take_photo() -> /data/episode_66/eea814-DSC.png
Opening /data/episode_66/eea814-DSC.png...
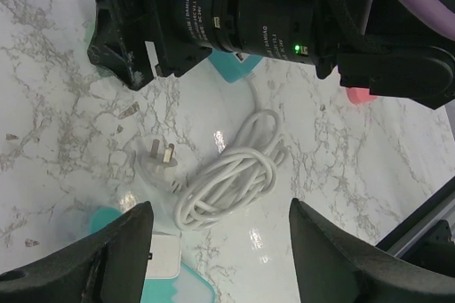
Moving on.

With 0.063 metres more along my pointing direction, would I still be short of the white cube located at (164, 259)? No.
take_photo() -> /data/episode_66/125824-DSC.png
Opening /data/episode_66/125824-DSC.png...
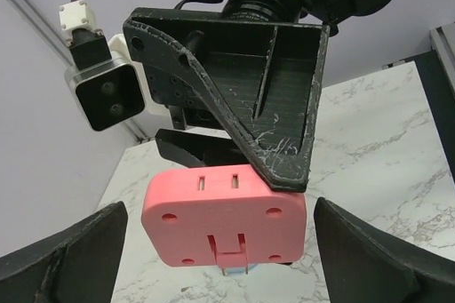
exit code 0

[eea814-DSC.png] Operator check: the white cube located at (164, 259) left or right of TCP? left
